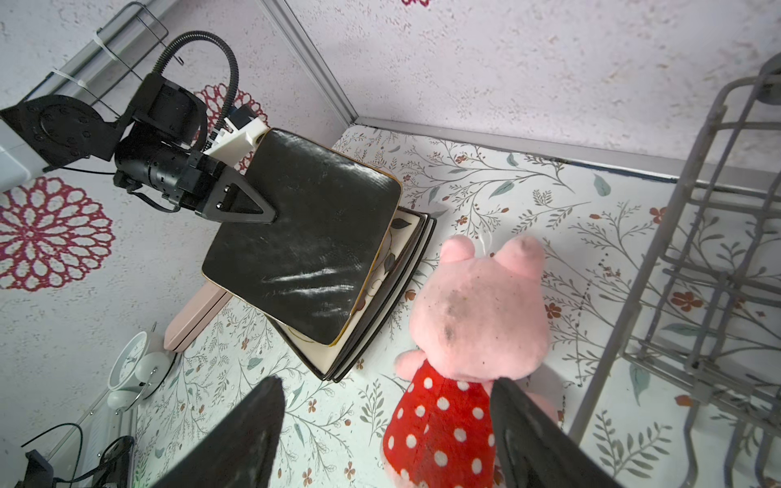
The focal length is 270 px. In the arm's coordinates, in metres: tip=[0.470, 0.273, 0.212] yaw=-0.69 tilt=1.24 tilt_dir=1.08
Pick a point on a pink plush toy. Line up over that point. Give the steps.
Pink plush toy: at (478, 324)
Going straight down, the gripper lands at: (486, 440)
Error right in the picture ≈ 0.017 m (as if seen from straight overhead; perspective puts the point's pixel left of the landing spot)
Error up in the picture ≈ 0.063 m
Picture right, in the arm's axes = (cos(yaw), sin(yaw)) = (cos(-0.69), sin(-0.69)) = (0.771, -0.637)
Picture up, in the arm's axes = (-sin(yaw), cos(yaw)) = (0.637, 0.771)
Move = error right · picture right + error up · picture up = 0.017 · (0.771, -0.637) + 0.063 · (0.637, 0.771) = (0.053, 0.038) m
New position = tip + move = (0.470, 0.273) + (0.053, 0.038) = (0.523, 0.311) m
Distance to move = √(0.053² + 0.038²) = 0.065 m
Lined up already (within 0.02 m)? 0.065 ≥ 0.02, so no
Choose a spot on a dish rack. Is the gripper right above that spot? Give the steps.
Dish rack: at (709, 293)
Going straight down, the gripper lands at: (486, 440)
Error right in the picture ≈ 0.174 m
Error up in the picture ≈ 0.078 m
Picture right, in the arm's axes = (cos(yaw), sin(yaw)) = (cos(-0.69), sin(-0.69)) = (0.771, -0.637)
Picture up, in the arm's axes = (-sin(yaw), cos(yaw)) = (0.637, 0.771)
Move = error right · picture right + error up · picture up = 0.174 · (0.771, -0.637) + 0.078 · (0.637, 0.771) = (0.184, -0.051) m
New position = tip + move = (0.470, 0.273) + (0.184, -0.051) = (0.654, 0.222) m
Distance to move = √(0.184² + (-0.051)²) = 0.191 m
Lined up (within 0.02 m)? 0.191 ≥ 0.02, so no
